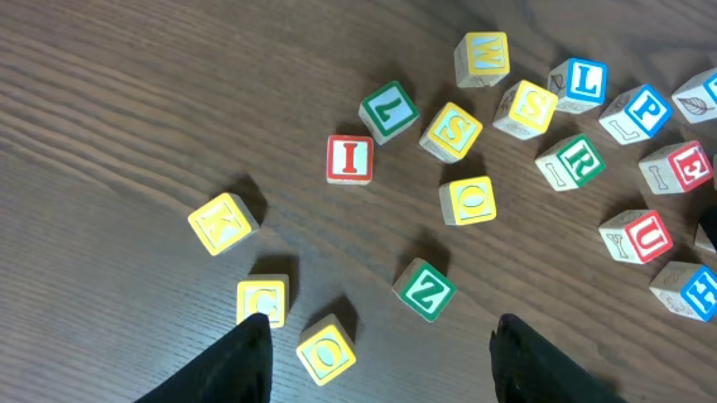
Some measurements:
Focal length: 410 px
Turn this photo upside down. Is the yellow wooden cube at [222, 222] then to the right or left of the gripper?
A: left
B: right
B
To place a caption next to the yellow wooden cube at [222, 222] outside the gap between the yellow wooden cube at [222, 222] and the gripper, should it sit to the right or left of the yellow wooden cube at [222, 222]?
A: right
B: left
B
